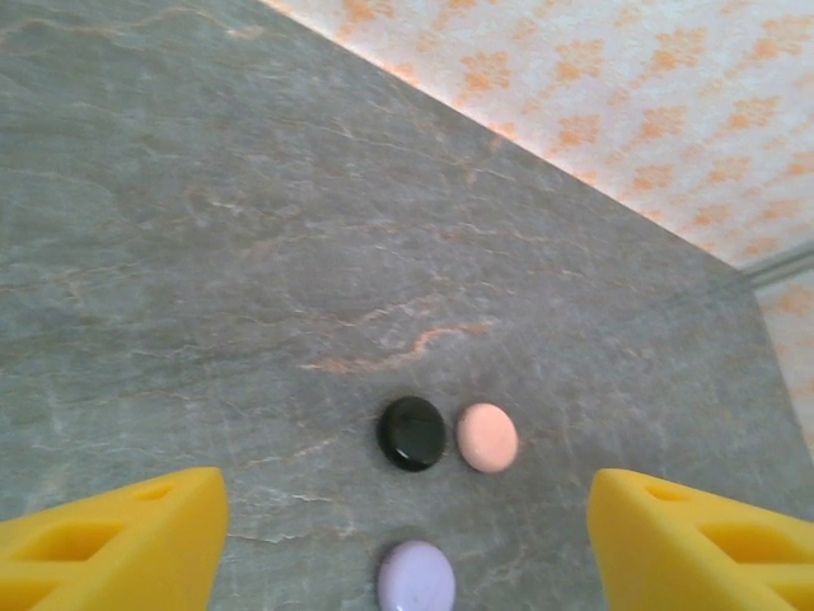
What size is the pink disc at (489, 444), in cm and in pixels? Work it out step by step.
True size ≈ 4.9 cm
Endpoints: (471, 406), (502, 469)
Size in the image = sqrt((502 - 471)^2 + (469 - 406)^2) = 70 px
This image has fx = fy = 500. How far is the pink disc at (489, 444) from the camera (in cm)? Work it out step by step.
Distance = focal length * true size / size in the image = 500 * 4.9 / 70 = 35.0 cm
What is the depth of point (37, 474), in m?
0.229
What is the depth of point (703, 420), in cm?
56.4
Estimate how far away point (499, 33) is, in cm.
48.0
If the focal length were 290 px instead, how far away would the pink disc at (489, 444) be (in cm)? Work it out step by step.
Distance = focal length * true size / size in the image = 290 * 4.9 / 70 = 20.3 cm
